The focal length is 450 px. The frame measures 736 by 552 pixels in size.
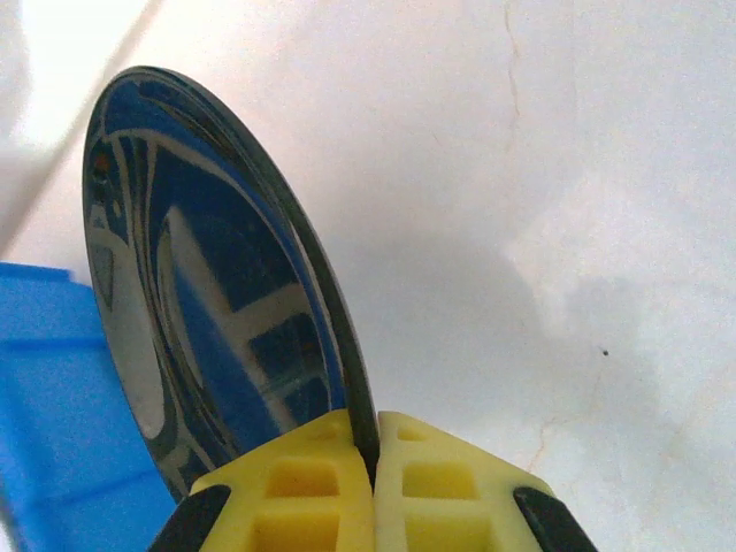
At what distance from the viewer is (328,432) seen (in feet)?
0.264

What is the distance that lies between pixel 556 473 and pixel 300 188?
18.8 centimetres

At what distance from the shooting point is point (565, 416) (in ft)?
0.613

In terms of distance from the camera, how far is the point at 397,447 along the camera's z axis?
0.245 ft

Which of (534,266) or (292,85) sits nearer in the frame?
(534,266)

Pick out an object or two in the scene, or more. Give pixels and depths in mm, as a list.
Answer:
- counter [552, 173]: 195 mm
- black plate [208, 299]: 160 mm

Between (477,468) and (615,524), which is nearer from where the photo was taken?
(477,468)

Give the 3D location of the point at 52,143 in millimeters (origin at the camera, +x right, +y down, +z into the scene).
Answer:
(-247, -104, 352)

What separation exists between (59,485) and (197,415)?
8.6 centimetres

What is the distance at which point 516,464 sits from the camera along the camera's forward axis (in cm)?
19.5

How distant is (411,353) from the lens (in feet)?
0.718

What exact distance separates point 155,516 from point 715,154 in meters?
0.303

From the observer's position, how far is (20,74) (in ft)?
1.006

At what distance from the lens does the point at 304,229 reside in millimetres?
83

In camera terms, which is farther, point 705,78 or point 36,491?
point 36,491

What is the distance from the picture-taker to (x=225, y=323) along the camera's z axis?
15.8 cm

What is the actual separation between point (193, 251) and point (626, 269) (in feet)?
0.546

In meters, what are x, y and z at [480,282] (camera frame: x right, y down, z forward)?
(0.052, 0.003, 0.206)
